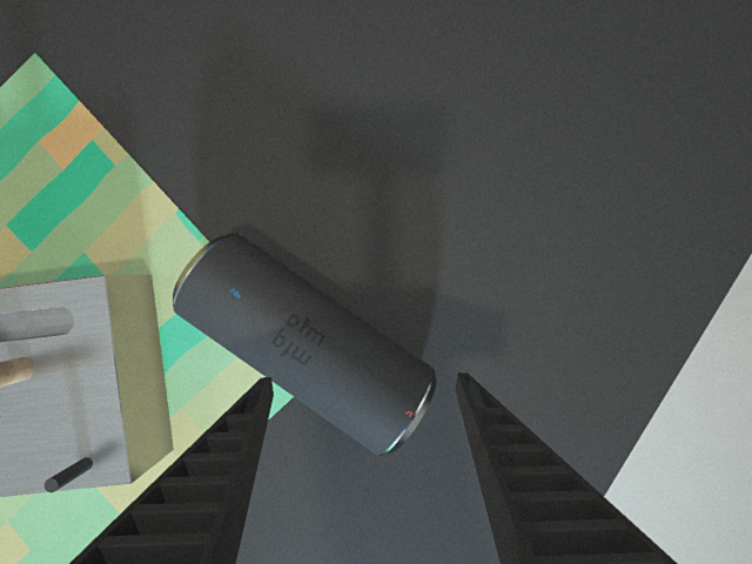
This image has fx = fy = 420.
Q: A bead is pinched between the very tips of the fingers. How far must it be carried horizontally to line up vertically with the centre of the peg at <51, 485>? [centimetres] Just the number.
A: 15.5
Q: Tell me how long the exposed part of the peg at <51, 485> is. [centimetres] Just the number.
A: 2.2
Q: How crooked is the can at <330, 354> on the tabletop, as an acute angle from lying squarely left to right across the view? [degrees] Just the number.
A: 35
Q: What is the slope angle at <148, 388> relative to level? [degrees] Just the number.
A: 90
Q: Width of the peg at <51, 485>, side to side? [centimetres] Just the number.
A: 0.7
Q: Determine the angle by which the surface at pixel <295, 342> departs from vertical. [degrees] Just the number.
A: 84
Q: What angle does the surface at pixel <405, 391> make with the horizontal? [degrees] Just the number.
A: 29
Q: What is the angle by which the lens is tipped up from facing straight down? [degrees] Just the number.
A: 2
